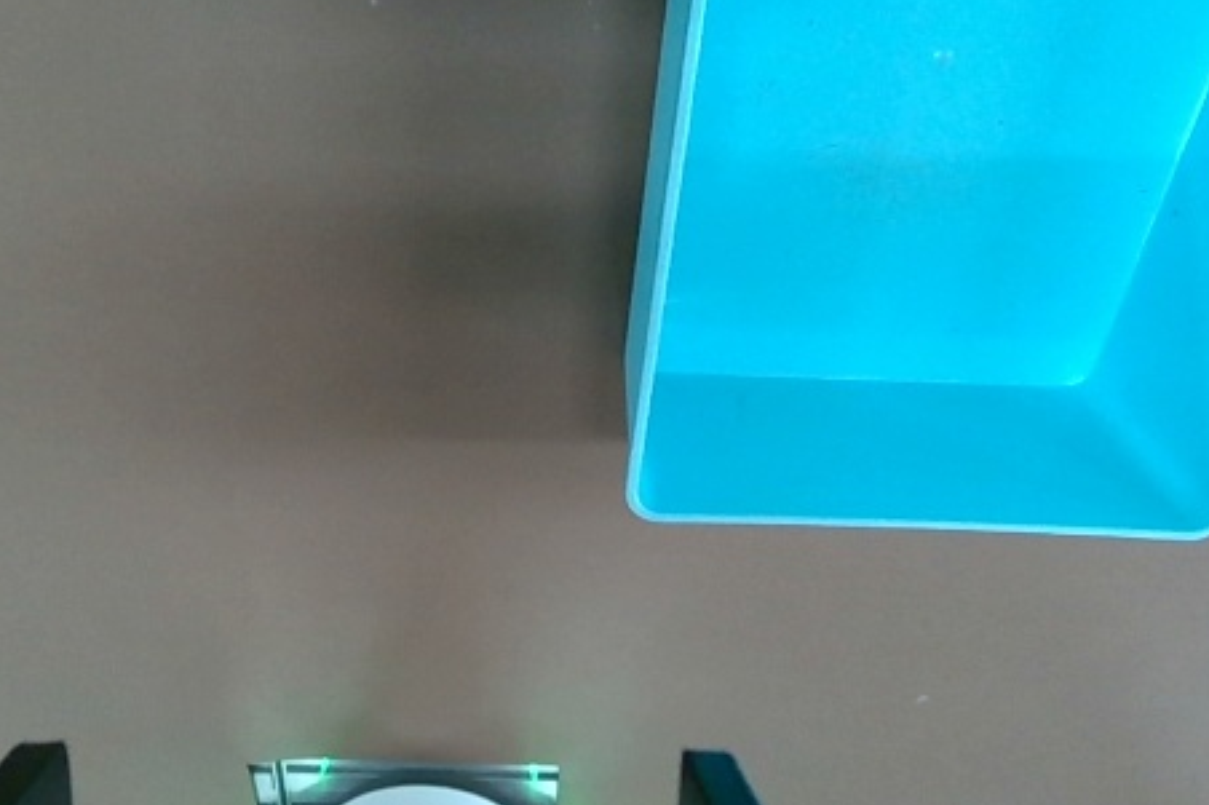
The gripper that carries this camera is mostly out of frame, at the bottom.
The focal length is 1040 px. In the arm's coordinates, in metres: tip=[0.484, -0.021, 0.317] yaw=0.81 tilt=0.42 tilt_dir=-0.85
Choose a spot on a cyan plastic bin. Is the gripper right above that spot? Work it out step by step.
Cyan plastic bin: at (972, 250)
Where the gripper would land: (447, 153)
Offset right in the image ≈ 0.230 m
Offset up in the image ≈ -0.042 m
Image right, in the arm's axes = (cos(yaw), sin(yaw)) = (cos(0.81), sin(0.81)) = (0.689, 0.724)
Image up, in the arm's axes = (-sin(yaw), cos(yaw)) = (-0.724, 0.689)
Move = offset right × image right + offset up × image up = 0.230 × (0.689, 0.724) + (-0.042) × (-0.724, 0.689) = (0.189, 0.138) m
Goal = tip + move = (0.484, -0.021) + (0.189, 0.138) = (0.673, 0.117) m
Distance to move = √(0.189² + 0.138²) = 0.234 m
Lined up (within 0.02 m)? 0.234 ≥ 0.02, so no
